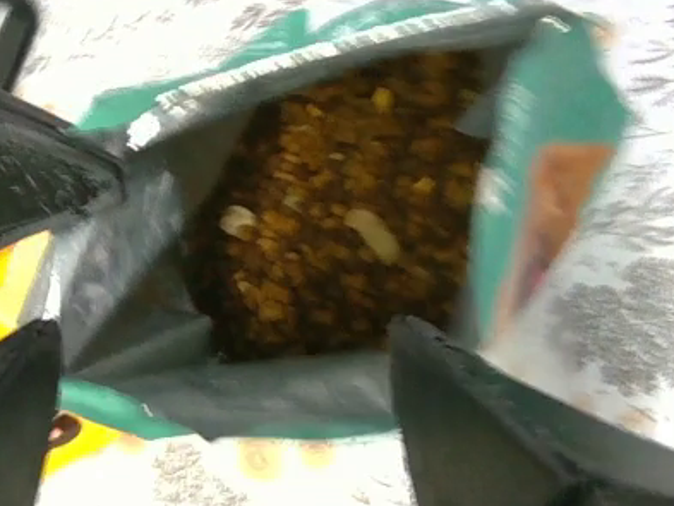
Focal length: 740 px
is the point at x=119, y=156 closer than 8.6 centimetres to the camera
no
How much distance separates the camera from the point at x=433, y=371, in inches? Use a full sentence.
Looking through the camera, the point at x=433, y=371 is about 4.6 inches away.
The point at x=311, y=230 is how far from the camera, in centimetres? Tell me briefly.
The depth of the point at x=311, y=230 is 30.3 centimetres.
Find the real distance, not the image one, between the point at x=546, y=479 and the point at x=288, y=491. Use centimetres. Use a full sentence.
The segment joining the point at x=546, y=479 and the point at x=288, y=491 has a length of 47.5 centimetres.
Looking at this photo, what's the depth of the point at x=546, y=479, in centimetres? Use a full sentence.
In camera coordinates, the point at x=546, y=479 has a depth of 7.8 centimetres.
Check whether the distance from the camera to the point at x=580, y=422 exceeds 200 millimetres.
no
